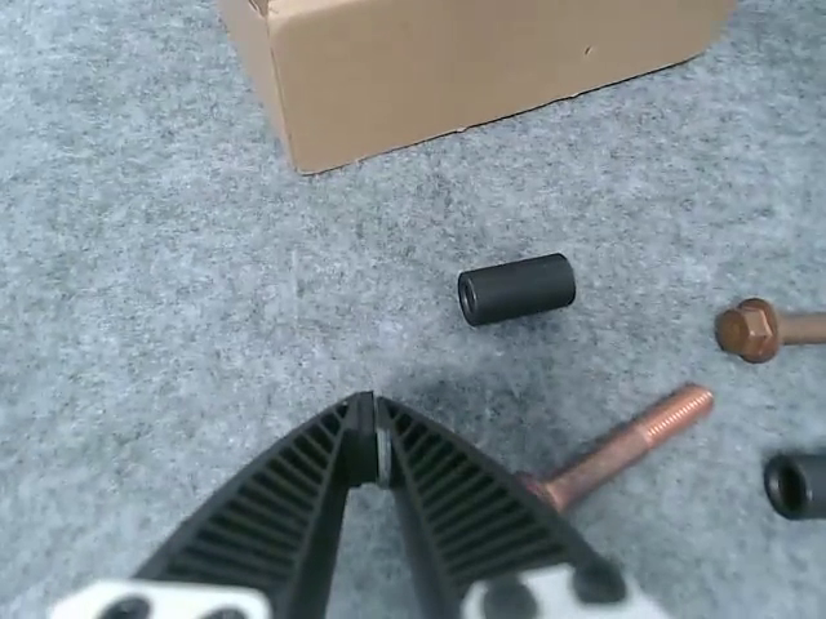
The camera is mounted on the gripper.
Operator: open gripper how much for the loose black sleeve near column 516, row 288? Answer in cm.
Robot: about 1.8cm
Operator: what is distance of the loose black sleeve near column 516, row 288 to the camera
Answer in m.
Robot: about 0.182m
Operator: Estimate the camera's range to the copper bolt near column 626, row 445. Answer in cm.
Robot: about 16.7cm
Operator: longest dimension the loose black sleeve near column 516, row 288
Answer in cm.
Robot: about 3.7cm
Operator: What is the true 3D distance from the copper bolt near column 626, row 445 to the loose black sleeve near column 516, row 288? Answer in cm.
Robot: about 5.6cm
